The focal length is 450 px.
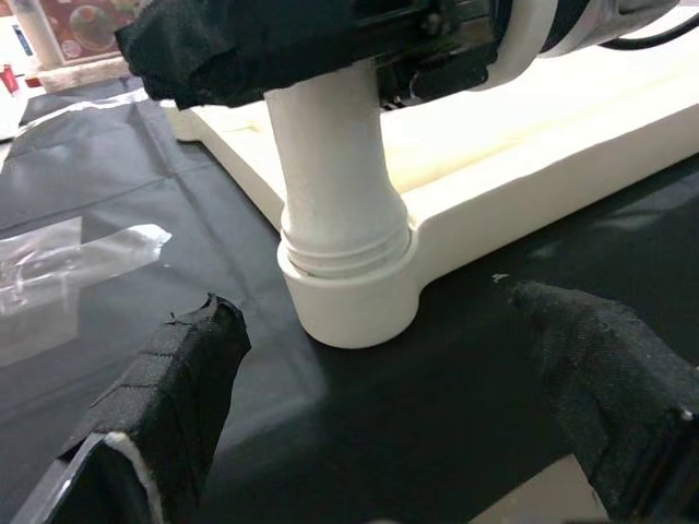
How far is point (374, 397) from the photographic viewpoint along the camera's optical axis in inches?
6.65

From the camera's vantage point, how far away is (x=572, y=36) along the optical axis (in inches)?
5.67

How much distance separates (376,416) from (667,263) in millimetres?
156

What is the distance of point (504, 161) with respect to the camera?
19.8 centimetres

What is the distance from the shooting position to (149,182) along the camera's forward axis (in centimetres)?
36.2

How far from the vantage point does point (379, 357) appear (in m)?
0.18

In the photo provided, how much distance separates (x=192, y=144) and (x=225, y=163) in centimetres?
10.1

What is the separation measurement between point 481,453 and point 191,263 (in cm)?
18.0

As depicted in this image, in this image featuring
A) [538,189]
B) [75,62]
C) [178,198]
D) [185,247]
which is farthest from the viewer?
[75,62]

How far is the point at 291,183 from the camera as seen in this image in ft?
0.49

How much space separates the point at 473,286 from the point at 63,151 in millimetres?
466

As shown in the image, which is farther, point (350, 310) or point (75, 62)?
point (75, 62)

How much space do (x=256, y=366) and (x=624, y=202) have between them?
206 millimetres

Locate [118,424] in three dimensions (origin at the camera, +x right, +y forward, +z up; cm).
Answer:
(-3.2, 6.1, -2.1)

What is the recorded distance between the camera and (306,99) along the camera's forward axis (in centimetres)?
12.3

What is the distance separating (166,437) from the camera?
6.7 cm

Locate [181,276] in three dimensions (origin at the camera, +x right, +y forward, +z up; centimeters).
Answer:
(-9.3, 24.5, -0.5)

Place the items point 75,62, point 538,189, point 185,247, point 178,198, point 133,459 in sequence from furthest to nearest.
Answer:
point 75,62
point 178,198
point 185,247
point 538,189
point 133,459

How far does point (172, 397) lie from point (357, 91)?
96 millimetres

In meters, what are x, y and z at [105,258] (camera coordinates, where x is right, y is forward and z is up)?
(-0.151, 0.272, 0.006)

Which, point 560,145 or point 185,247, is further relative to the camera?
point 185,247

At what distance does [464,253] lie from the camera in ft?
0.64

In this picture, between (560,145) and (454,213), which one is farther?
(560,145)
